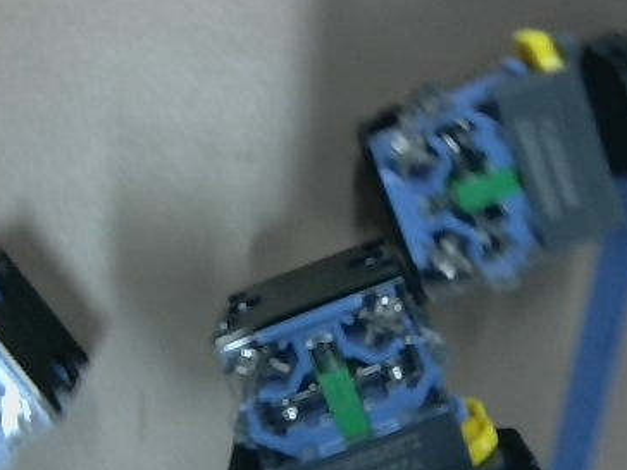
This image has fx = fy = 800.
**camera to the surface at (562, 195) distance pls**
144 mm

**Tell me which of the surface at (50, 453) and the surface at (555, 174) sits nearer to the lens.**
the surface at (555, 174)

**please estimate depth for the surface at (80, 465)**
184 mm

